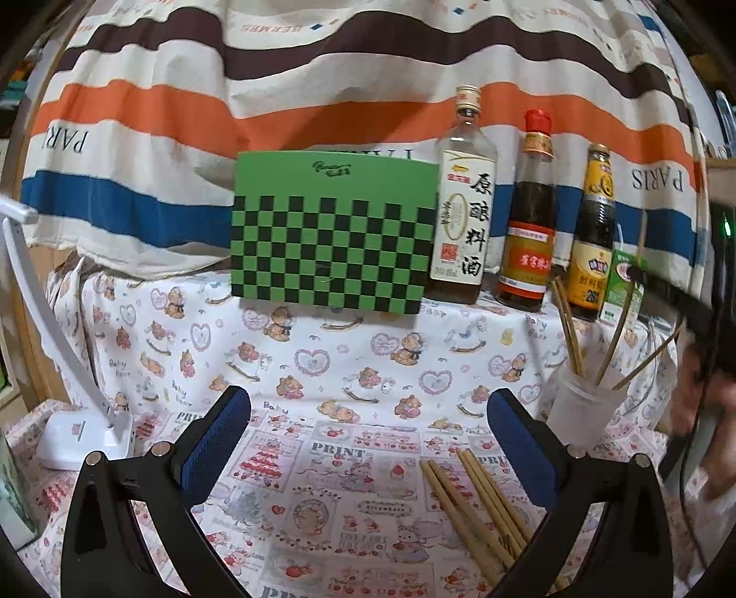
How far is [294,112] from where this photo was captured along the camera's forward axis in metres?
0.251

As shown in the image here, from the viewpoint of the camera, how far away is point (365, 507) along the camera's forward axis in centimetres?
19.2

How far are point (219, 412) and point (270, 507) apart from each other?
15.5cm

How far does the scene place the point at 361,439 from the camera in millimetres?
279

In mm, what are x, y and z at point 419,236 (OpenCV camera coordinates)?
(44, -59, 226)

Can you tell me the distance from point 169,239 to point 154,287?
0.198 ft

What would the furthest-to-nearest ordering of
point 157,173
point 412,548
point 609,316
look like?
1. point 609,316
2. point 157,173
3. point 412,548

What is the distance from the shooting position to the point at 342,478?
0.223 metres

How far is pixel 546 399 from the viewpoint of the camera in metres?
0.302

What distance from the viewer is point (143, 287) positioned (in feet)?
0.857

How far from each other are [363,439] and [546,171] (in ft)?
1.242

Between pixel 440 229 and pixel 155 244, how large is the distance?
33.5 cm

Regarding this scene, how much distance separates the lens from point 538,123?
24.5cm

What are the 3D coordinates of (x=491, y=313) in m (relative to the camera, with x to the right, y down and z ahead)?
(0.130, 0.007, 0.274)

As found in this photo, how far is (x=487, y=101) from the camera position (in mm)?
259

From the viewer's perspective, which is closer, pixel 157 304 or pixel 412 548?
pixel 412 548
